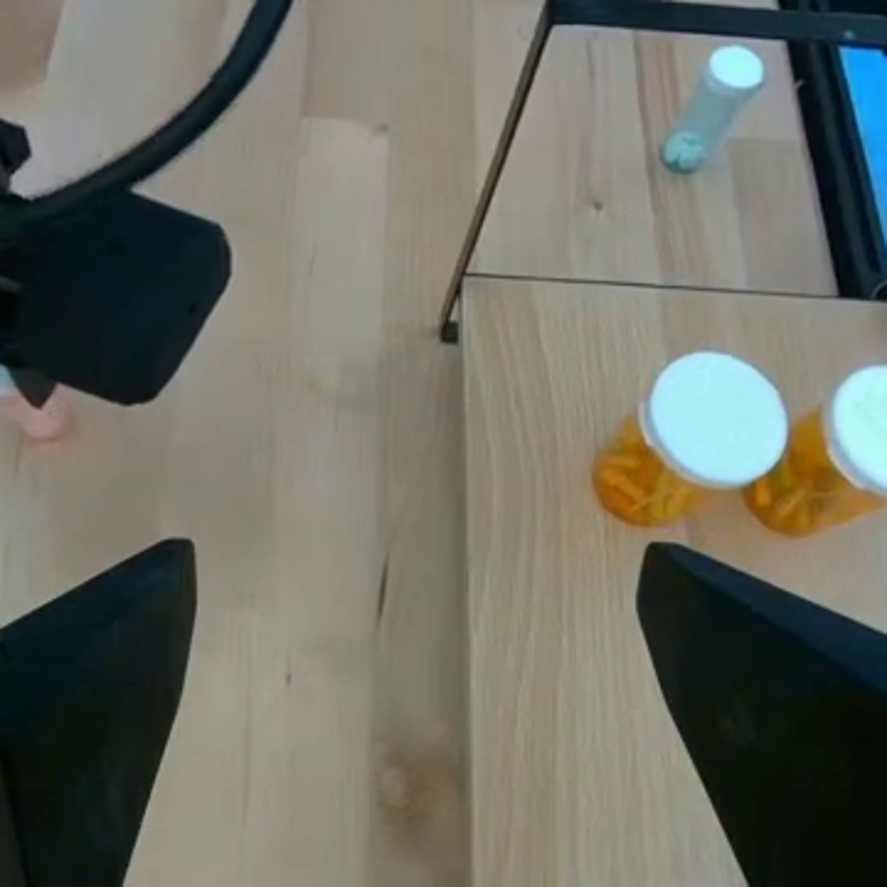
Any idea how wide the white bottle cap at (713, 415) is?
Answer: About 4.4 cm across.
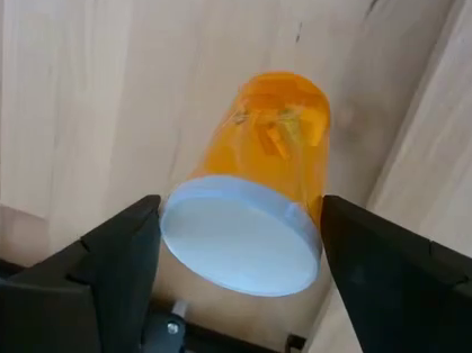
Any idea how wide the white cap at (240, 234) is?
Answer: About 4.1 cm across.
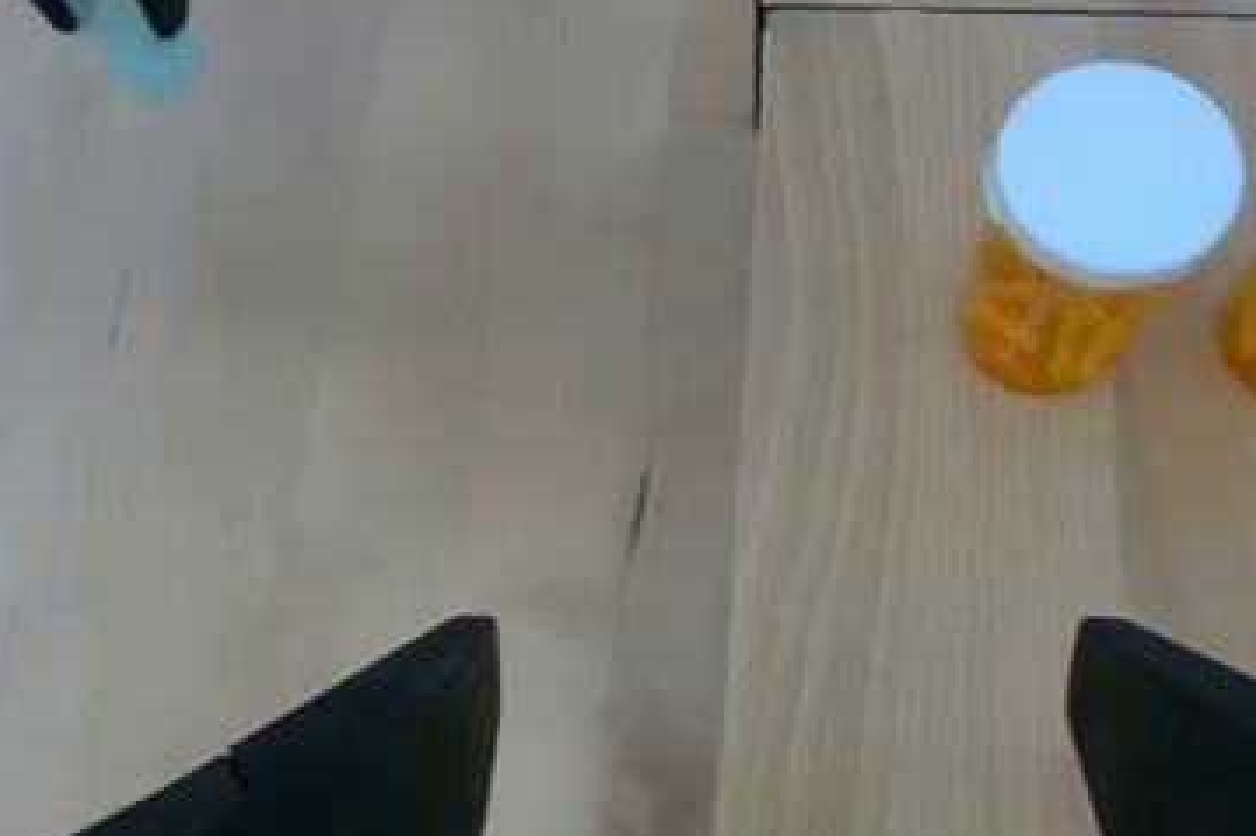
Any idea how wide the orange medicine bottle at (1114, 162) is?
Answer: About 4.0 cm across.
